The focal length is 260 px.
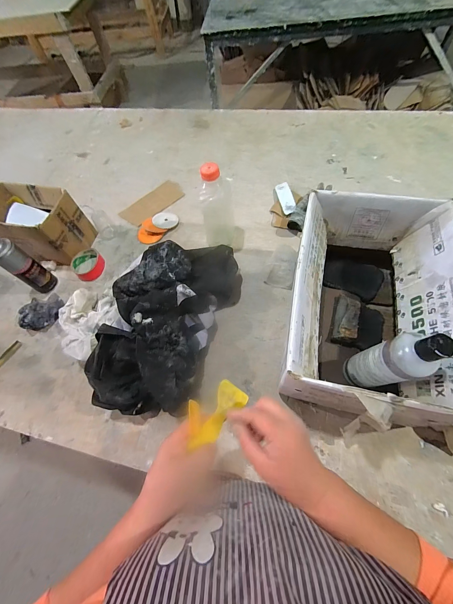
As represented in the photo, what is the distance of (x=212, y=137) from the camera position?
93.5 cm

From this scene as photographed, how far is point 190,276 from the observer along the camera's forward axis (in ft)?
1.91

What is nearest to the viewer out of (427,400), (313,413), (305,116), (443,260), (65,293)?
(427,400)

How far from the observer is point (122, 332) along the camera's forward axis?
0.47m

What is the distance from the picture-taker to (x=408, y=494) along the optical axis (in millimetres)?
434

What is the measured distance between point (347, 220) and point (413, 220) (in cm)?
11.5

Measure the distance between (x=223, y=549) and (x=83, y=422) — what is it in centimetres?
42.9

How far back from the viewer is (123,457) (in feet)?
1.65

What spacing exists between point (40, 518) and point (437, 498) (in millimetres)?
1493

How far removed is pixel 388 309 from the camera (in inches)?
22.11

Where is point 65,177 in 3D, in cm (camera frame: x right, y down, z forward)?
(-58.7, -45.3, 94.2)

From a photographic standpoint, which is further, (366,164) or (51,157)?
(51,157)

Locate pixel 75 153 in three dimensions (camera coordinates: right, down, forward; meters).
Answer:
(-0.577, -0.568, 0.990)

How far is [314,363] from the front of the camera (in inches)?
17.70

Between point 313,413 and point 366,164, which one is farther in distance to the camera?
point 366,164

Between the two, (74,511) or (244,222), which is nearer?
(244,222)

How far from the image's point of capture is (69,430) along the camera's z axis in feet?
1.76

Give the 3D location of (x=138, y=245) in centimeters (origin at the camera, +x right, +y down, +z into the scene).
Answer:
(-25.8, -16.5, 75.4)

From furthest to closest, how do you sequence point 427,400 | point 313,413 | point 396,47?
point 396,47, point 313,413, point 427,400

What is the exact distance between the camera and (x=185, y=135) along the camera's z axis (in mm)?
969

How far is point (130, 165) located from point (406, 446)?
1.10m

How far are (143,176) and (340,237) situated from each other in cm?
69.5

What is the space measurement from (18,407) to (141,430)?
290 millimetres
